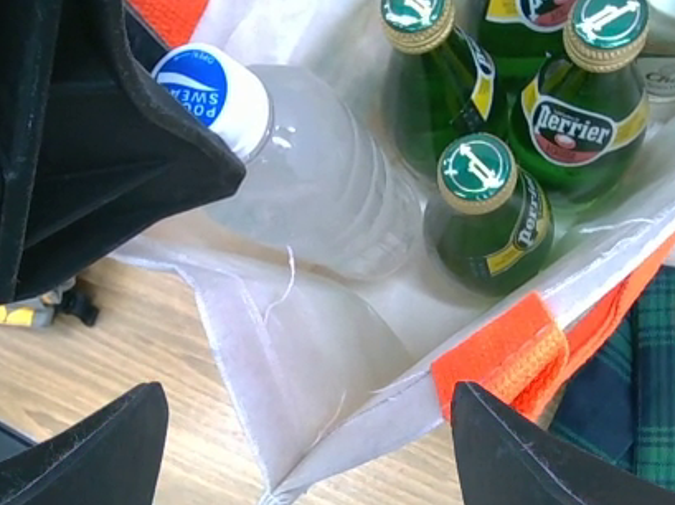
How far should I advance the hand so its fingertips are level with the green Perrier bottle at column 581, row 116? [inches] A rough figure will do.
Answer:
About 6 inches
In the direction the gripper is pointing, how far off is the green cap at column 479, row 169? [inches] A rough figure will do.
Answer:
About 4 inches
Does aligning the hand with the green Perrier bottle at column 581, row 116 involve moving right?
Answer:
Yes
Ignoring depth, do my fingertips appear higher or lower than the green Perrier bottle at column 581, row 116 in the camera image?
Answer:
Lower
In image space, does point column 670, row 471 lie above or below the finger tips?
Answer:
Below
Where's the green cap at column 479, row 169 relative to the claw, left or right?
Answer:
Right
